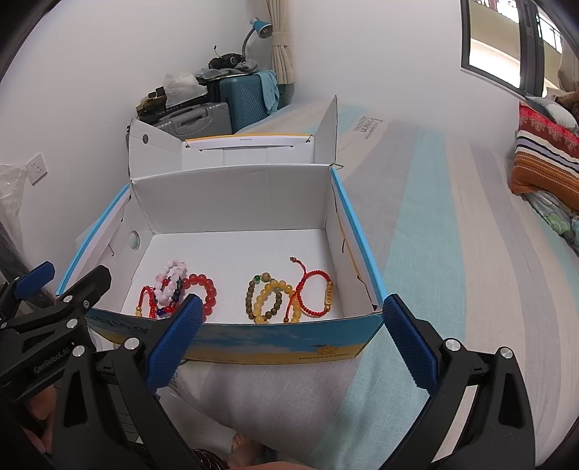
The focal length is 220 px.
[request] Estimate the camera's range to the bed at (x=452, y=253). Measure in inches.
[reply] around 13.2 inches
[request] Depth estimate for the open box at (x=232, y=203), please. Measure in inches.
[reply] around 13.3 inches
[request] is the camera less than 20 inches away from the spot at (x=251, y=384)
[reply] yes
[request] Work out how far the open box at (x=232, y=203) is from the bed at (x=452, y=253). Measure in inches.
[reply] around 15.6 inches
